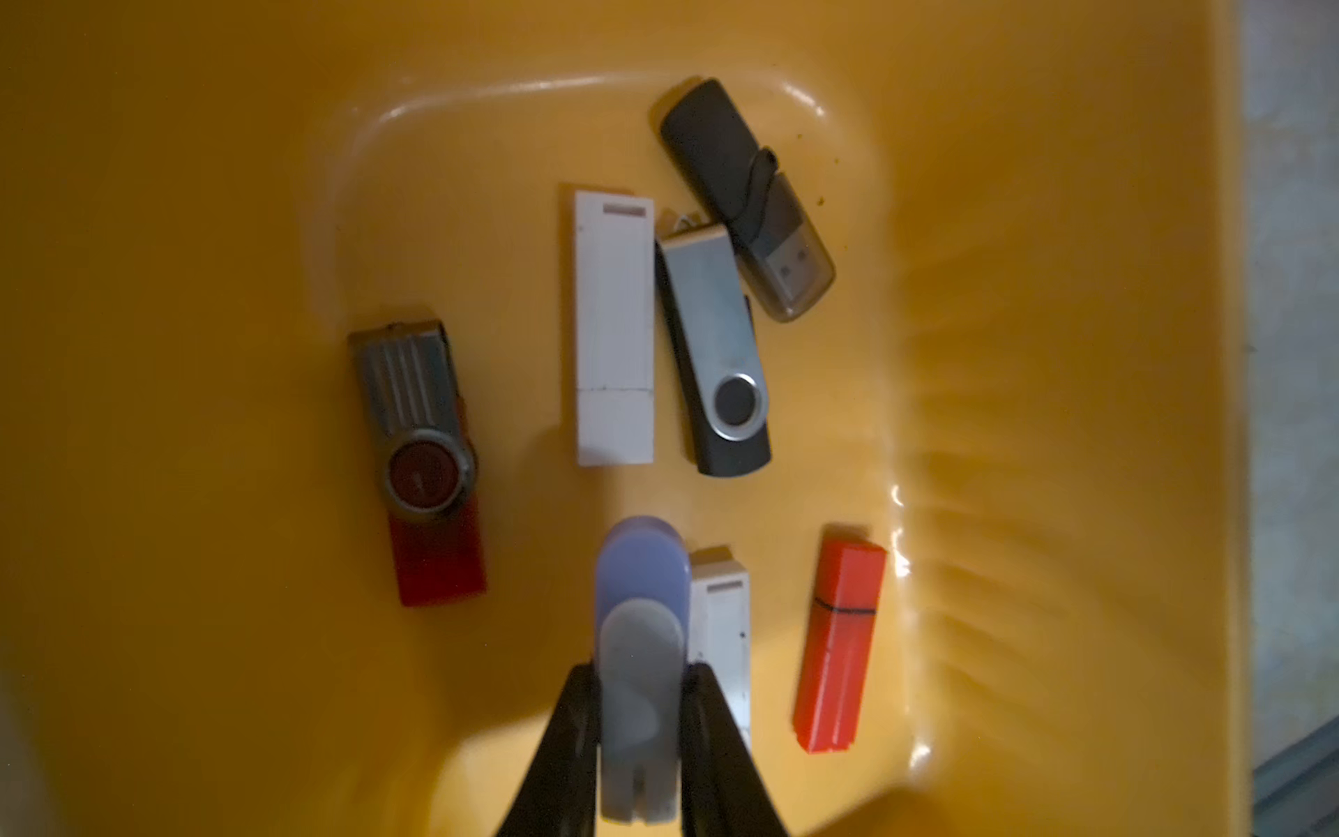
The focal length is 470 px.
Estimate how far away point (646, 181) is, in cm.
11.2
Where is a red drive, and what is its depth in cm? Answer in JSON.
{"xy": [844, 608], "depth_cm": 12.7}
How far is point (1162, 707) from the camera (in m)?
0.090
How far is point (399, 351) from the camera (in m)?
0.095
